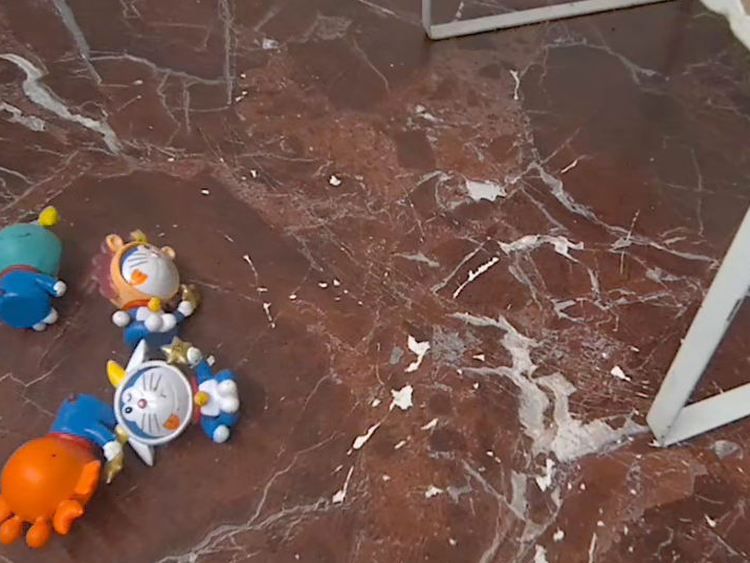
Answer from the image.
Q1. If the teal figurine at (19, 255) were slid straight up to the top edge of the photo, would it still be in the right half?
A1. No

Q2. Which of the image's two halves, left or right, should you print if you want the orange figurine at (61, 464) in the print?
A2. Left

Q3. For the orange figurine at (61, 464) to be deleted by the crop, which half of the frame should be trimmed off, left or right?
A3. Left

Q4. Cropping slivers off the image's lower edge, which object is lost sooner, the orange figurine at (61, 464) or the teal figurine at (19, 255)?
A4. The orange figurine

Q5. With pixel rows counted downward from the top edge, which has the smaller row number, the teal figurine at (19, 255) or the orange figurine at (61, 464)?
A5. The teal figurine

